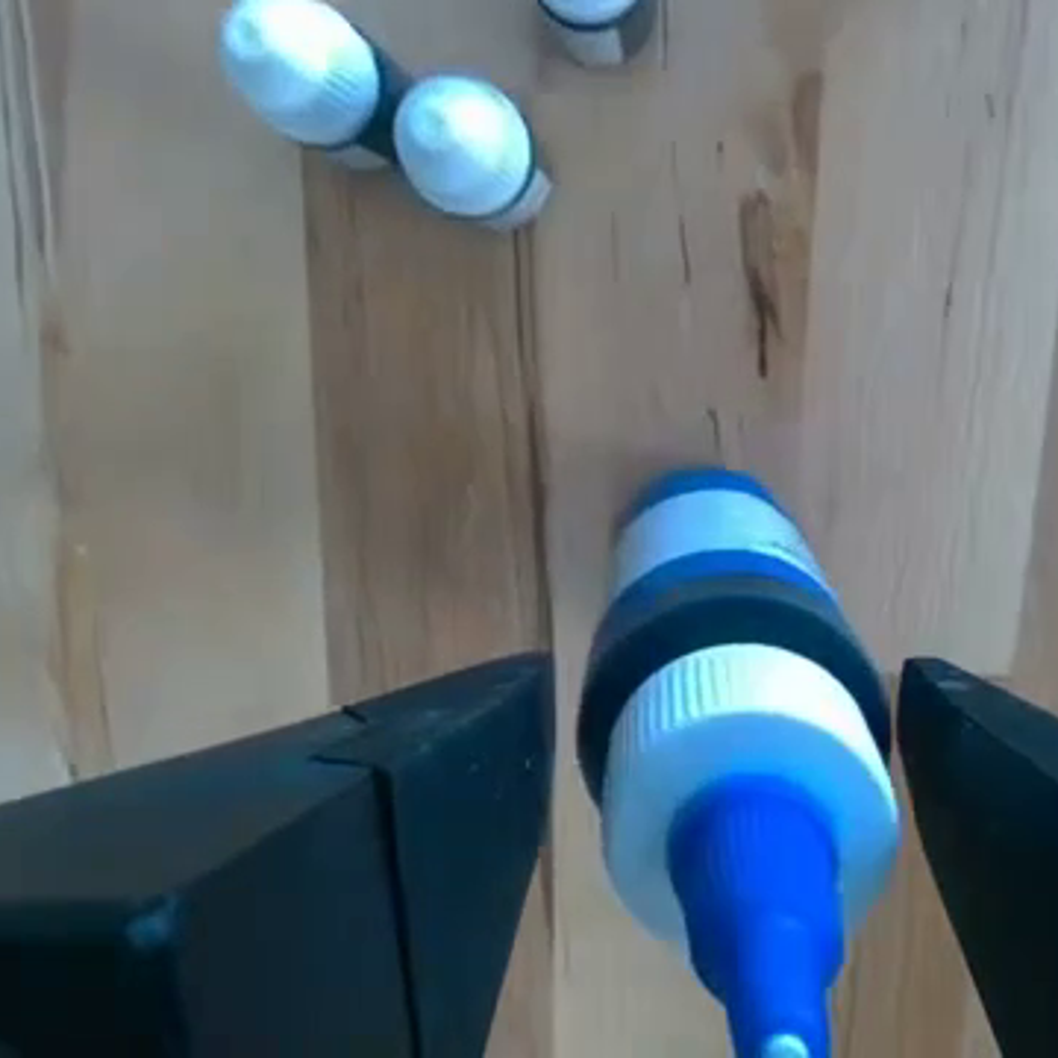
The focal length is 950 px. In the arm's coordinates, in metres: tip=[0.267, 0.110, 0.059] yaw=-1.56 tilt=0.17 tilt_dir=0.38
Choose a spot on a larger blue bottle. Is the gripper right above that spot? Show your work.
Larger blue bottle: at (703, 733)
Where the gripper would land: (743, 693)
Offset right in the picture ≈ -0.005 m
Offset up in the picture ≈ 0.007 m, ignoring height (the point only appears below the landing spot because of the viewpoint)
Picture right, in the arm's axes = (cos(yaw), sin(yaw)) = (cos(-1.56), sin(-1.56)) = (0.011, -1.000)
Picture up, in the arm's axes = (-sin(yaw), cos(yaw)) = (1.000, 0.011)
Move = offset right · picture right + offset up · picture up = -0.005 · (0.011, -1.000) + 0.007 · (1.000, 0.011) = (0.007, 0.005) m
Goal = tip + move = (0.267, 0.110) + (0.007, 0.005) = (0.274, 0.115) m
Distance to move = √(0.007² + 0.005²) = 0.009 m
Lined up (within 0.02 m)? 0.009 < 0.02, so yes
